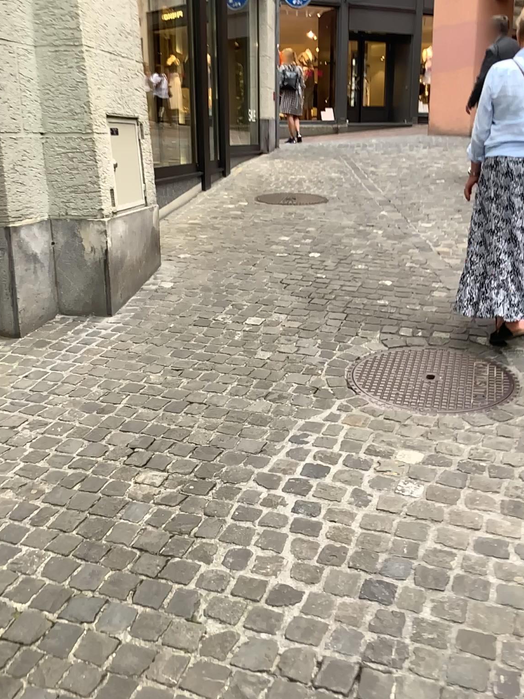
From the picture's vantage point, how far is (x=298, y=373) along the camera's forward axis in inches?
129

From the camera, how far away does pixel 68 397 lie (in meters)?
3.12

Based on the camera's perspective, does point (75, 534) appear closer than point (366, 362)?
Yes

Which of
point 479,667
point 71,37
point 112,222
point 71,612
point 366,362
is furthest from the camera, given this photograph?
point 112,222

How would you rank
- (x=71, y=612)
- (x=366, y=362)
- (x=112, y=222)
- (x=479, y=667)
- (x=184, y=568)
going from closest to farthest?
(x=479, y=667) < (x=71, y=612) < (x=184, y=568) < (x=366, y=362) < (x=112, y=222)

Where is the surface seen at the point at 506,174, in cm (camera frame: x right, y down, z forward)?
(113, -81, 334)

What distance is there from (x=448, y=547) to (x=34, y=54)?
303cm

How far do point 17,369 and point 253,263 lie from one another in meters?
1.95

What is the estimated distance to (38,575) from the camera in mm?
2070

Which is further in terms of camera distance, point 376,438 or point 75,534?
point 376,438

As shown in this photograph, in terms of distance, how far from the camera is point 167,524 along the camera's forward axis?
7.48 feet

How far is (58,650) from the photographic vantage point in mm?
1810

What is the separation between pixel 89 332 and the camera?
3828 millimetres

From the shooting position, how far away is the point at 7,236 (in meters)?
3.67

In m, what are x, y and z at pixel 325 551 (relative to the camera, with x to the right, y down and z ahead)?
(0.18, 0.58, 2.12)

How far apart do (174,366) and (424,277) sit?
1963 millimetres

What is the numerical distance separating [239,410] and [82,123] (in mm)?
1961

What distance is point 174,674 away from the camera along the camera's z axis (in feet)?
5.68

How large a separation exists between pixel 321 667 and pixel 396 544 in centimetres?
50

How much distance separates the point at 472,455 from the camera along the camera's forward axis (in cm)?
257

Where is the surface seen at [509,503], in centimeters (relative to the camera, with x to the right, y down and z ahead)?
(77, 48, 229)

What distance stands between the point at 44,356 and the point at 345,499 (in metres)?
1.83
